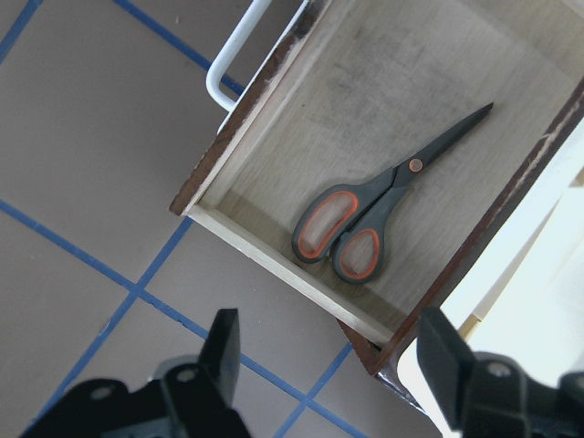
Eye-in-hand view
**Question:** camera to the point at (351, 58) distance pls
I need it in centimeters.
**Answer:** 33.9

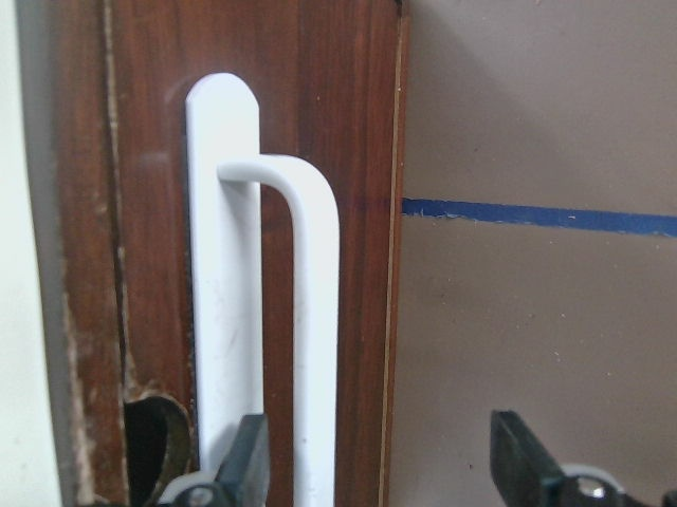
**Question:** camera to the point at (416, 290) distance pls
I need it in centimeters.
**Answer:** 28.9

